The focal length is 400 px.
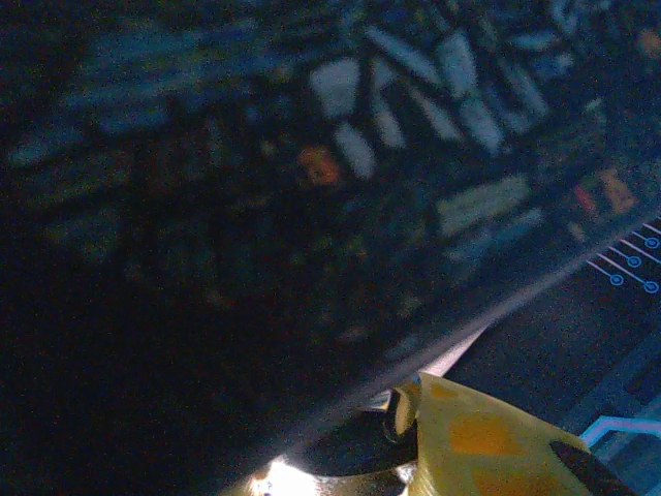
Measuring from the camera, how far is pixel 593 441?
599 millimetres

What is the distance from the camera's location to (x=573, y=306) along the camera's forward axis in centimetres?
64.9

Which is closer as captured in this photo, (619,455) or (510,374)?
(619,455)

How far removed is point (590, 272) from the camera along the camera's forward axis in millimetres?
647

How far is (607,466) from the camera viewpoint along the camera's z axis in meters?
0.581

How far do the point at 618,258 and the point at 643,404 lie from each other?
216 millimetres

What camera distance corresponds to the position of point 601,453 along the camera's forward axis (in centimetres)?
58.9

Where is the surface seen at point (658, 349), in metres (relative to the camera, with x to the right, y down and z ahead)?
(0.476, 0.148, 0.577)

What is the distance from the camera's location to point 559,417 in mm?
628

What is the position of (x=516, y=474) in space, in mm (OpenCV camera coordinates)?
(26, 32, 56)

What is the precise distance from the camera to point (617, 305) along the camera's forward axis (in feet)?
2.021

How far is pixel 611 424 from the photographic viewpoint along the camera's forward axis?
1.933ft

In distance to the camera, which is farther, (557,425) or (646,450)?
(557,425)

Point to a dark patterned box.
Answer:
(310, 207)

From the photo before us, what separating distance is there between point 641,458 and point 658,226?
338mm

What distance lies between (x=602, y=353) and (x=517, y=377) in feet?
0.431

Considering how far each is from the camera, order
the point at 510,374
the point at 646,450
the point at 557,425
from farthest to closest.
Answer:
1. the point at 510,374
2. the point at 557,425
3. the point at 646,450

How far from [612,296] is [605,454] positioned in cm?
23.4
